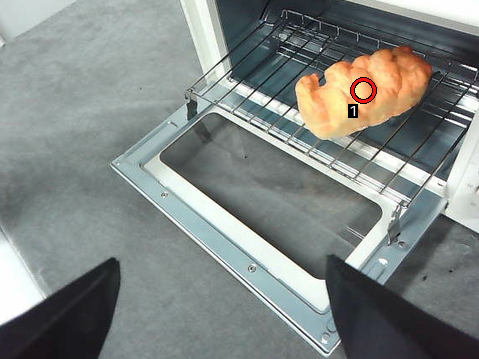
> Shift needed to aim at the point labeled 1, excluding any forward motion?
Pointing the fingers straight at the point labeled 1 calls for a shift of 4.5 inches right and 1.1 inches up.
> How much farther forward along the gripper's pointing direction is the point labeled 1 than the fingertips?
The along-axis distance from the fingertips to the point labeled 1 works out to 8.0 inches.
